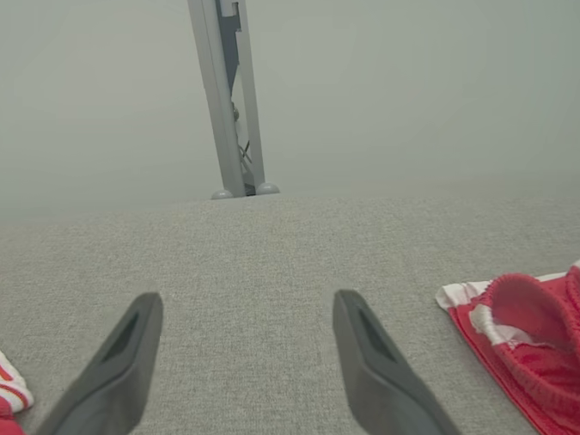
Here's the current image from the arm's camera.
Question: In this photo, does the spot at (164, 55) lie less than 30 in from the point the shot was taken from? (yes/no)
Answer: Yes

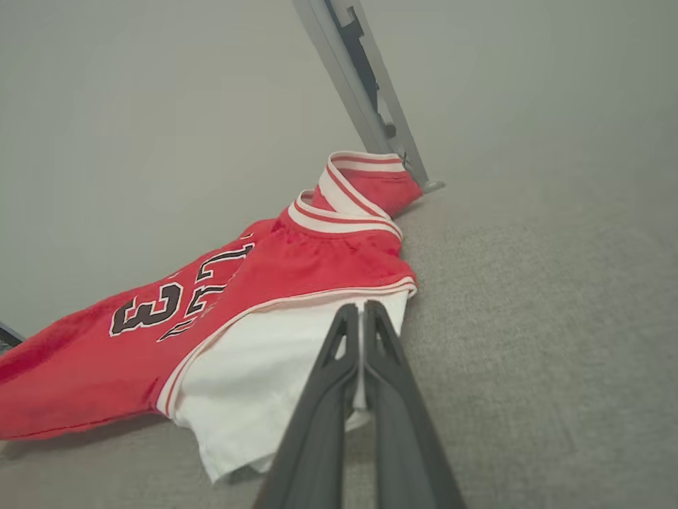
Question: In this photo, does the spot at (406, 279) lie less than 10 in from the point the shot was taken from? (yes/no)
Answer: Yes

